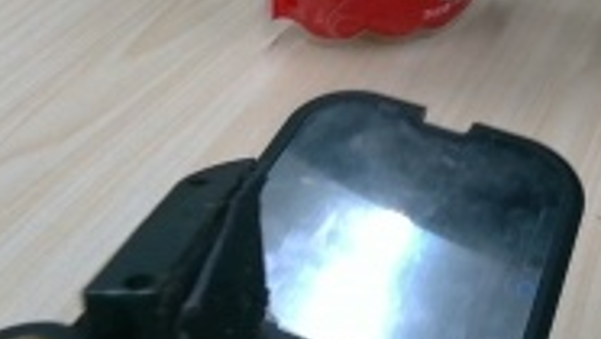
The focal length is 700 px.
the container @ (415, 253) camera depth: 14.3 cm.
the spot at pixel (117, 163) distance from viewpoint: 28.1 cm.
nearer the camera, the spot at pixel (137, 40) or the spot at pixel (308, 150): The spot at pixel (308, 150).
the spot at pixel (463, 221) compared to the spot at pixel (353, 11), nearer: The spot at pixel (463, 221).
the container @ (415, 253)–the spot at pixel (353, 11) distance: 17.7 cm.
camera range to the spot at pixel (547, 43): 31.9 cm.
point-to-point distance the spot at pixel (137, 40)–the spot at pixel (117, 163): 7.4 cm.
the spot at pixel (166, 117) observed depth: 29.6 cm.
